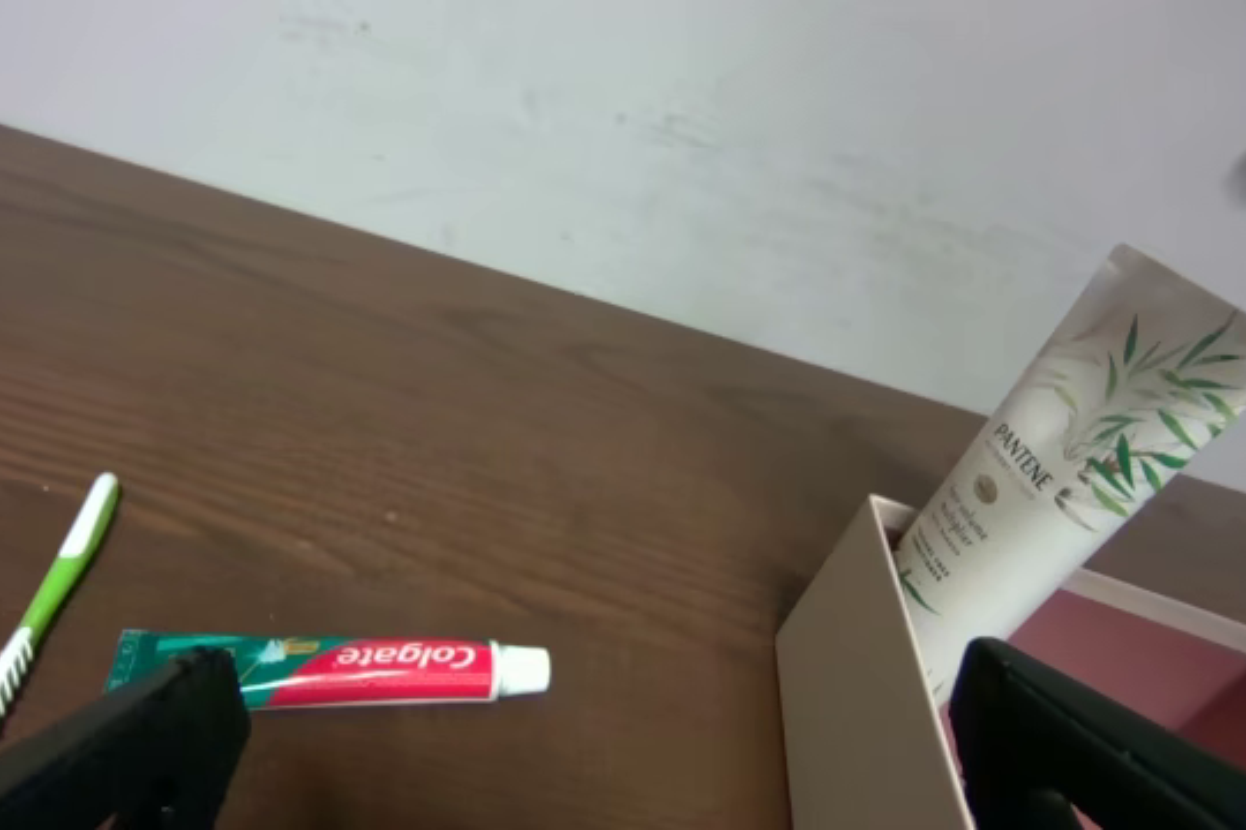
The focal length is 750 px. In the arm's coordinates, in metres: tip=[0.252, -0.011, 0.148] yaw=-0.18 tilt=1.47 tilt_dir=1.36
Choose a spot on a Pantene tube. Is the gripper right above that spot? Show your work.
Pantene tube: pixel (1157, 360)
Spot straight below the gripper: below the picture
Gap right in the picture ≈ 0.173 m
Gap up in the picture ≈ 0.137 m
Picture right, in the arm's axes = (cos(yaw), sin(yaw)) = (cos(-0.18), sin(-0.18)) = (0.984, -0.179)
Picture up, in the arm's axes = (-sin(yaw), cos(yaw)) = (0.179, 0.984)
Move = gap right · picture right + gap up · picture up = 0.173 · (0.984, -0.179) + 0.137 · (0.179, 0.984) = (0.195, 0.104) m
Goal = tip + move = (0.252, -0.011) + (0.195, 0.104) = (0.447, 0.093) m
Distance to move = √(0.195² + 0.104²) = 0.221 m
Lined up (within 0.02 m)? 0.221 ≥ 0.02, so no
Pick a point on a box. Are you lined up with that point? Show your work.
Box: pixel (1207, 676)
Spot straight below the gripper: below the picture
Gap right in the picture ≈ 0.329 m
Gap up in the picture ≈ 0.158 m
Picture right, in the arm's axes = (cos(yaw), sin(yaw)) = (cos(-0.18), sin(-0.18)) = (0.984, -0.179)
Picture up, in the arm's axes = (-sin(yaw), cos(yaw)) = (0.179, 0.984)
Move = gap right · picture right + gap up · picture up = 0.329 · (0.984, -0.179) + 0.158 · (0.179, 0.984) = (0.352, 0.097) m
Goal = tip + move = (0.252, -0.011) + (0.352, 0.097) = (0.604, 0.086) m
Distance to move = √(0.352² + 0.097²) = 0.365 m
Lined up (within 0.02 m)? 0.365 ≥ 0.02, so no
